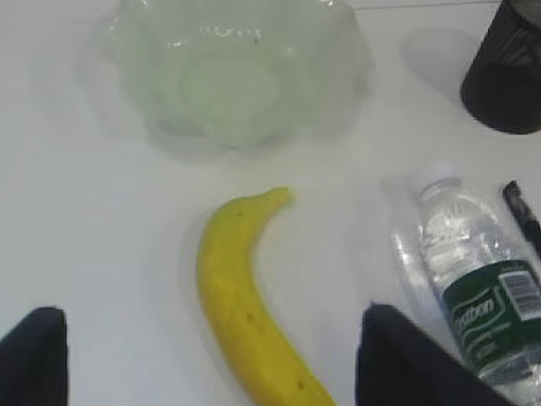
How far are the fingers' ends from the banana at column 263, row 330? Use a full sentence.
The straight-line distance between the gripper tips and the banana at column 263, row 330 is 11.4 inches.
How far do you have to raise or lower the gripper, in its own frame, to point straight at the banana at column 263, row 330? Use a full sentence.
The up/down offset of the banana at column 263, row 330 from the tool axis, in the gripper frame, is 6.1 inches down.
